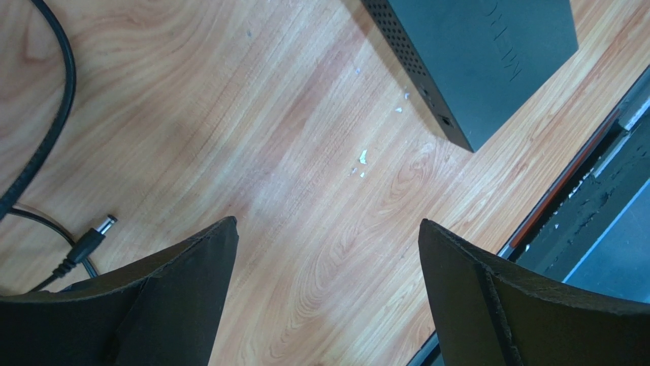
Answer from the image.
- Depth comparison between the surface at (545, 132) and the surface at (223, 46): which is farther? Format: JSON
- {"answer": "surface at (545, 132)"}
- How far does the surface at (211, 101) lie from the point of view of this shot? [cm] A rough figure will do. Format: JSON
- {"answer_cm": 17}
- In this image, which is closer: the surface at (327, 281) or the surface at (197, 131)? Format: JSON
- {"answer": "surface at (197, 131)"}
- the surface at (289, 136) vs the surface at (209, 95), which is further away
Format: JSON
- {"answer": "surface at (289, 136)"}
